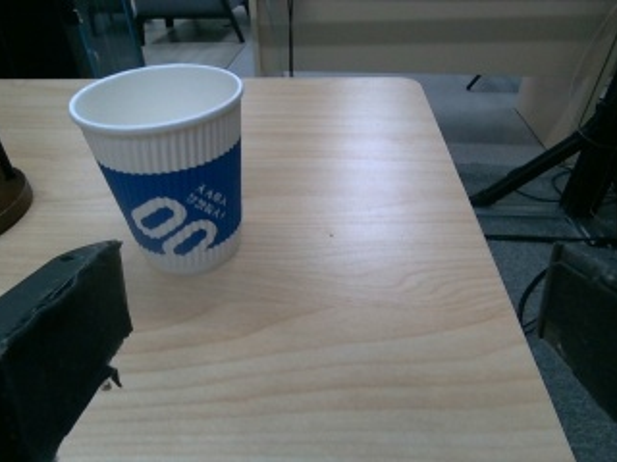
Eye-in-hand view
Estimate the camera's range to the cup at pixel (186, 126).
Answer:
6.6 in
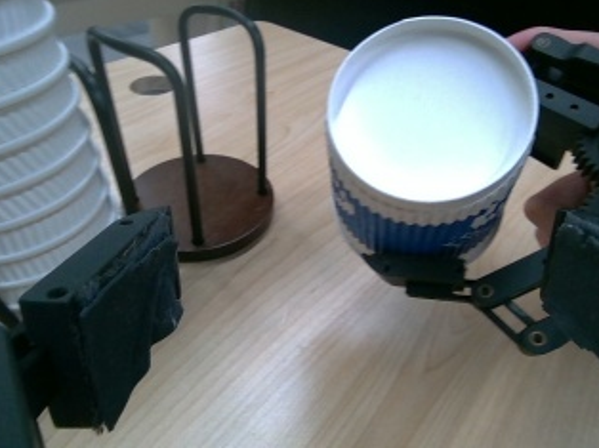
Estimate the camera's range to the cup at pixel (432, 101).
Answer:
5.3 in
